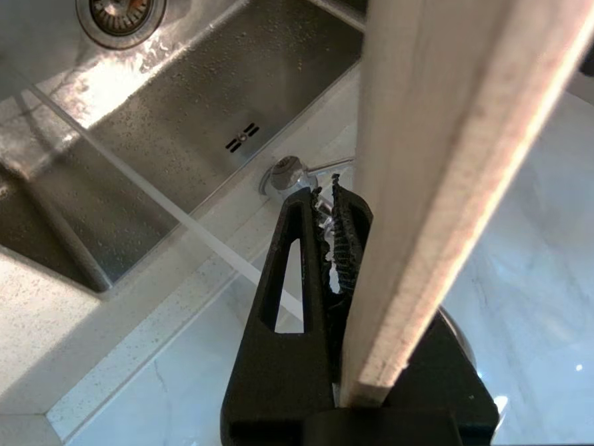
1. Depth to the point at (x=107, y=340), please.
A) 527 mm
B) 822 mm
A
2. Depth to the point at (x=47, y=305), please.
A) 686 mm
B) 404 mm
B
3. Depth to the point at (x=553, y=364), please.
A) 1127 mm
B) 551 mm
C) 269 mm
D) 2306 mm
B
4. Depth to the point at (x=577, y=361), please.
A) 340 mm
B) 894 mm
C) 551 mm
C
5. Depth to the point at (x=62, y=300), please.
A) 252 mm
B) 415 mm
B
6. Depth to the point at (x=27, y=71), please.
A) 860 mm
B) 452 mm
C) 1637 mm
B
